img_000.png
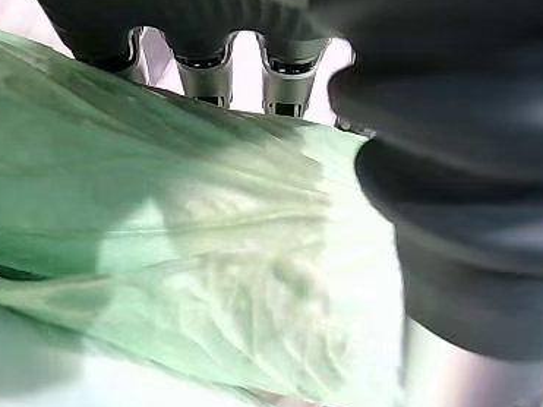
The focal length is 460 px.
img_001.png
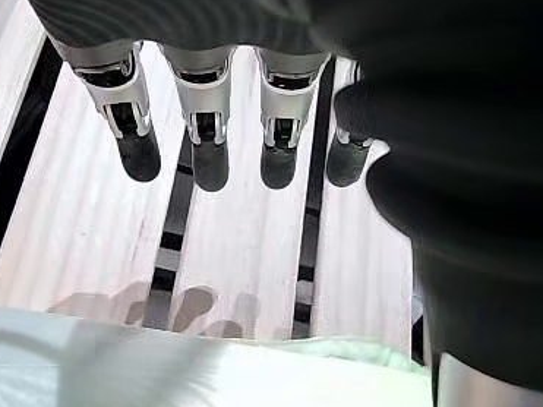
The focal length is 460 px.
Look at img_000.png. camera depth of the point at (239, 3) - 3.4in
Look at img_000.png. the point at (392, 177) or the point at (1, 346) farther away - the point at (1, 346)
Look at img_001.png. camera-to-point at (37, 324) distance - 5.7in
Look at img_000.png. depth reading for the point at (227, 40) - 4.1in
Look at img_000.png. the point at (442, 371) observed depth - 3.1in
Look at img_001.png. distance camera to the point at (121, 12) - 3.5in
